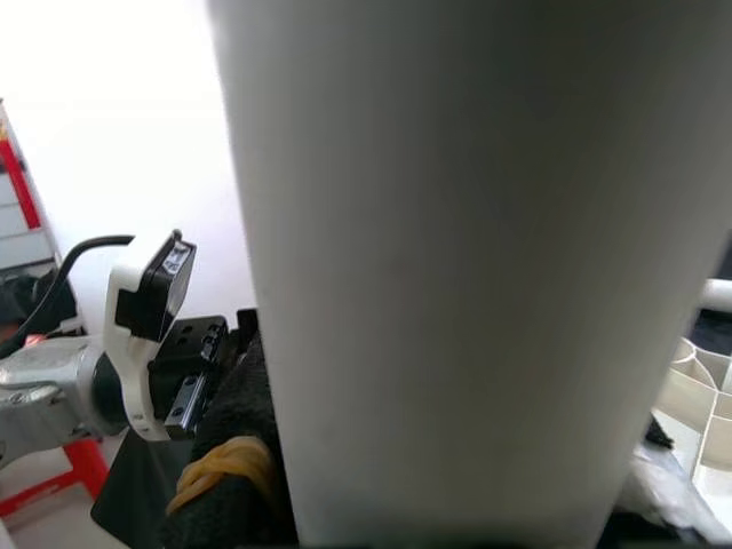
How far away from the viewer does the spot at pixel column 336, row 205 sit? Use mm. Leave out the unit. 52
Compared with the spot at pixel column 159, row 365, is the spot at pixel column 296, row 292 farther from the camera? no
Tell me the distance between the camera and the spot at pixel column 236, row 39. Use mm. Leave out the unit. 51
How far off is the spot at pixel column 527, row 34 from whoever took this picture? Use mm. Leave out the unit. 42
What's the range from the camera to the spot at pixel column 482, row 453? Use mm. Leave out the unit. 59
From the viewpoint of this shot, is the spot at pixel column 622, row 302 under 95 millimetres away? yes
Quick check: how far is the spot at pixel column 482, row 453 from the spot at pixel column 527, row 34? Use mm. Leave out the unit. 49
